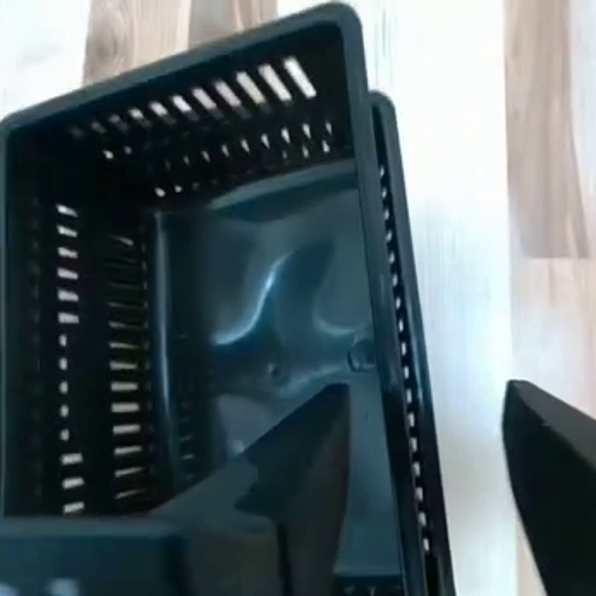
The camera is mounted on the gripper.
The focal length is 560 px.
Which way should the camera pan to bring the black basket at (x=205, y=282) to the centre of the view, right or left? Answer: left
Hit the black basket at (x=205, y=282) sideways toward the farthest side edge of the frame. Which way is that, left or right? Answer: right
